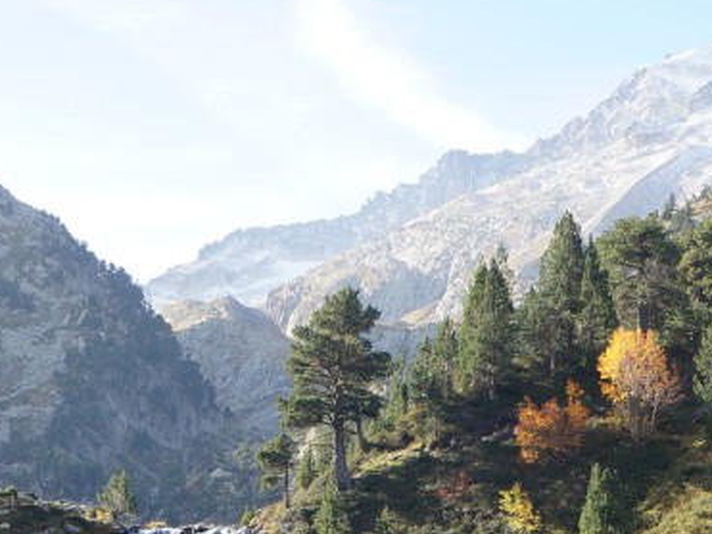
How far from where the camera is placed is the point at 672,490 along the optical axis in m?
68.6

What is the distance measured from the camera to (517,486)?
73.5m

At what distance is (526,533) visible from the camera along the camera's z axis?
70.8 meters

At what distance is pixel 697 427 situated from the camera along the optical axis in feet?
252

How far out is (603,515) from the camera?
2295 inches

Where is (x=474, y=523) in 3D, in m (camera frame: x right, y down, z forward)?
(10.42, 22.42, 74.66)

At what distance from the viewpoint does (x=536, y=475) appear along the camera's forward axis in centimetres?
7767

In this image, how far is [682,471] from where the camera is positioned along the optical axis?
231 feet

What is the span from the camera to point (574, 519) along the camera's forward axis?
230 feet

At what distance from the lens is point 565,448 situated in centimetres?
7780

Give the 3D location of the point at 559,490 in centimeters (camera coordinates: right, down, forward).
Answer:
(1771, 1951, 7442)

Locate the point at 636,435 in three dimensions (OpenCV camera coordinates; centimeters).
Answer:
(2485, 1498, 7611)
